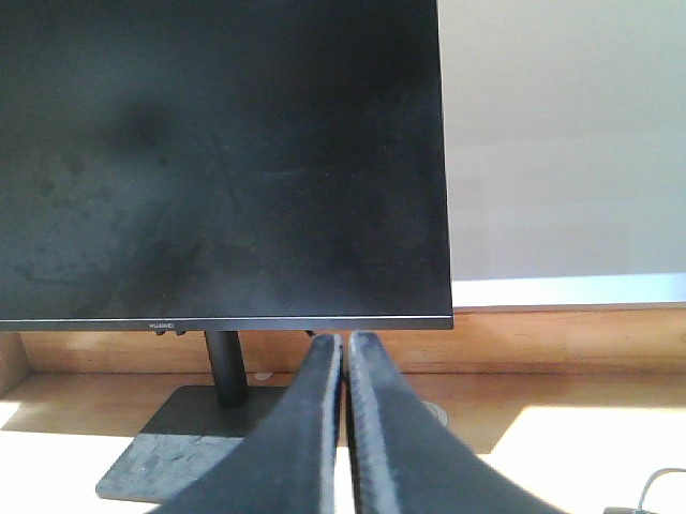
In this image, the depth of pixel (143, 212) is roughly 0.478 m.
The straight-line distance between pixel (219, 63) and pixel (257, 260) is 0.166 m.
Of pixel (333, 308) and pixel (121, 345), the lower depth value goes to pixel (333, 308).
